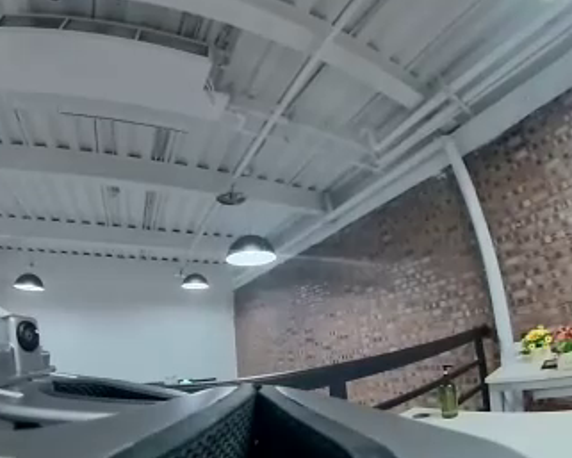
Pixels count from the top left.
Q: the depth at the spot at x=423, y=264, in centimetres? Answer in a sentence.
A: From the viewpoint of this photo, the spot at x=423, y=264 is 236 centimeters away.
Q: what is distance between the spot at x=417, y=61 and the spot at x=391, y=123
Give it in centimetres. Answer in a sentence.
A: Going straight from the spot at x=417, y=61 to the spot at x=391, y=123 covers 69 centimeters.
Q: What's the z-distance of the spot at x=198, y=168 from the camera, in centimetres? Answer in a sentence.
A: Looking through the camera, the spot at x=198, y=168 is about 285 centimeters away.
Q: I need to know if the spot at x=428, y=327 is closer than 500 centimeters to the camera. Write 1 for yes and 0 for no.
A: 1
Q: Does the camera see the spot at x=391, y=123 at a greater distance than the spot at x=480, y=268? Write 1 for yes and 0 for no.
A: 1
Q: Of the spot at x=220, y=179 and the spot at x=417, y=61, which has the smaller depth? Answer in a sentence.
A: The nearer to the camera, of the spot at x=220, y=179 and the spot at x=417, y=61, is the spot at x=417, y=61.
